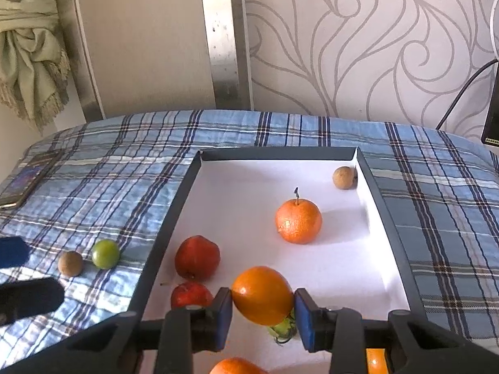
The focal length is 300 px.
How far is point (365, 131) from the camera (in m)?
0.400
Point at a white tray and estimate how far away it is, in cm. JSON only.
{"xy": [348, 267], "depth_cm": 22.9}
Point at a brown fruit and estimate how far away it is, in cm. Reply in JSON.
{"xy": [71, 263], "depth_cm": 23.3}
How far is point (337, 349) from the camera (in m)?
0.071
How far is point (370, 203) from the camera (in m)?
0.258
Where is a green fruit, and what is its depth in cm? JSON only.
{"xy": [105, 252], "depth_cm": 23.6}
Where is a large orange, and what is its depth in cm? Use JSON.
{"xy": [261, 293], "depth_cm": 13.3}
